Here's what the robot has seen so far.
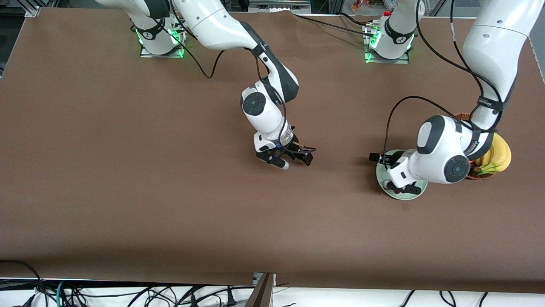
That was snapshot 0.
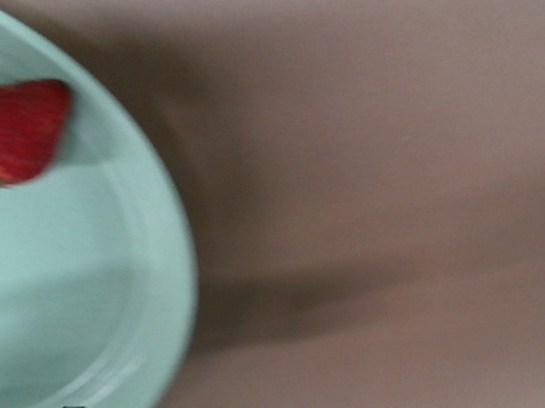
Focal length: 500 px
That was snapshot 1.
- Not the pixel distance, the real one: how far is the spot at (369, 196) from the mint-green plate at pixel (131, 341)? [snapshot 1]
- Around 11.2 cm
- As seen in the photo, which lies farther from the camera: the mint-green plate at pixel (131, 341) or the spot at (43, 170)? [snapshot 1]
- The mint-green plate at pixel (131, 341)
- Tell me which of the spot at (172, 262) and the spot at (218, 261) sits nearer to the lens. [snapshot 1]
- The spot at (172, 262)
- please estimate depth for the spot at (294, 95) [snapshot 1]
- Around 18.7 cm
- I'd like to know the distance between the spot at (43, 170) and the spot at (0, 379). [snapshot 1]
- Around 10.0 cm
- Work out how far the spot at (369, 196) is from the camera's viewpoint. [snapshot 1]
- Around 20.9 cm
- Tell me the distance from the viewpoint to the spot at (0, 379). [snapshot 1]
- Around 19.6 cm
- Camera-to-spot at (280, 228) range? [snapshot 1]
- Around 20.6 cm
